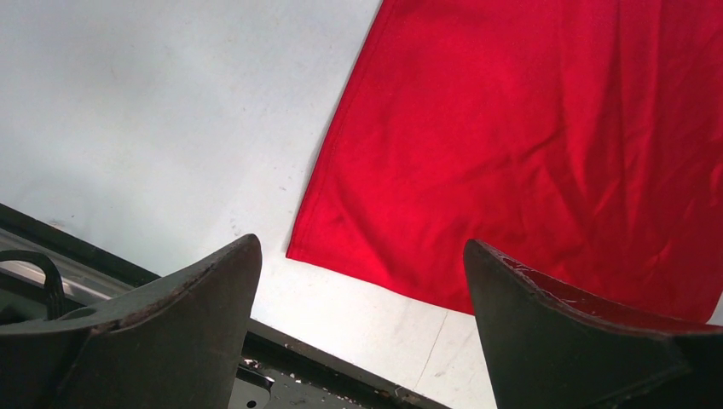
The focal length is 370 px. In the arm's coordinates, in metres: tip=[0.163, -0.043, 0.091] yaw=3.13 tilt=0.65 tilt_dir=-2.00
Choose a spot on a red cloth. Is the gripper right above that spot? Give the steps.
Red cloth: at (525, 135)
Spot straight below the gripper: (318, 196)
Error right in the picture ≈ 0.152 m
Error up in the picture ≈ 0.033 m
Picture right, in the arm's axes = (cos(yaw), sin(yaw)) = (cos(3.13), sin(3.13)) = (-1.000, 0.012)
Picture up, in the arm's axes = (-sin(yaw), cos(yaw)) = (-0.012, -1.000)
Move = error right · picture right + error up · picture up = 0.152 · (-1.000, 0.012) + 0.033 · (-0.012, -1.000) = (-0.152, -0.031) m
New position = tip + move = (0.163, -0.043) + (-0.152, -0.031) = (0.011, -0.074) m
Length of the move = √((-0.152)² + (-0.031)²) = 0.155 m
Lined up (within 0.02 m)? 0.155 ≥ 0.02, so no
